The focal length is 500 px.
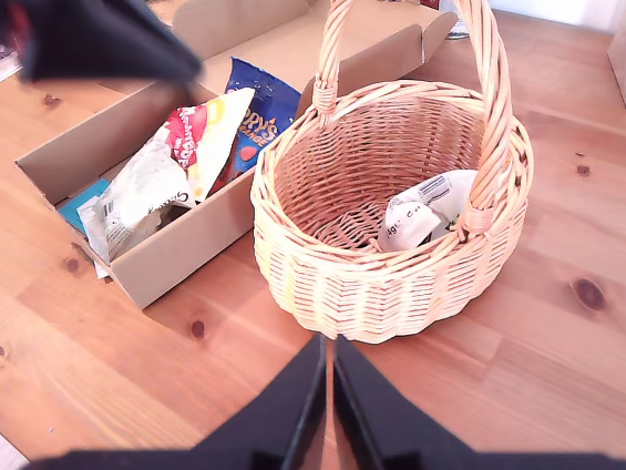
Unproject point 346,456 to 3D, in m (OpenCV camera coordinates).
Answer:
(0.007, 0.047, 0.105)

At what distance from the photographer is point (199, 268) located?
1.573 ft

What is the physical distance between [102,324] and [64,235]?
12.9 centimetres

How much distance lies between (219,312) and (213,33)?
0.34m

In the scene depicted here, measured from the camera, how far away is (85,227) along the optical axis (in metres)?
0.50

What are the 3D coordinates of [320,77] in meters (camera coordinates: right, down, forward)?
(0.006, -0.120, 0.383)

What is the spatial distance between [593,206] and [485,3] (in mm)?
297

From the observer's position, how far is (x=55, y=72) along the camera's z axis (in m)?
0.24

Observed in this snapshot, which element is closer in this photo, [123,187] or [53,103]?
[123,187]

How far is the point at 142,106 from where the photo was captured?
0.57 meters

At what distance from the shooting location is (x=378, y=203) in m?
0.49

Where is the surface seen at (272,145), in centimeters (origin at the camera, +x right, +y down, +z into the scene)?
(-3.2, -7.0, 39.4)

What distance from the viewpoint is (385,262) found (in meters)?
0.32

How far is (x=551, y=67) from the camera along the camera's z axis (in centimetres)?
61.2

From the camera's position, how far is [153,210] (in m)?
0.45

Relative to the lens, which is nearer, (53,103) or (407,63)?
(407,63)

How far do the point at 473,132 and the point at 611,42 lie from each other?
35.8 cm

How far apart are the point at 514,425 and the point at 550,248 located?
168 mm

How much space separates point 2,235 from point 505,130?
511 mm

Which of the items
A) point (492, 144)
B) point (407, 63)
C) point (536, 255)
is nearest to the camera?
point (492, 144)

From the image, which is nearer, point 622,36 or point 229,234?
point 229,234

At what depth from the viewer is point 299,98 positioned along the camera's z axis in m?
0.47

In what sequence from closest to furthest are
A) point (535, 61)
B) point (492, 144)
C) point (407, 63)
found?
point (492, 144)
point (407, 63)
point (535, 61)
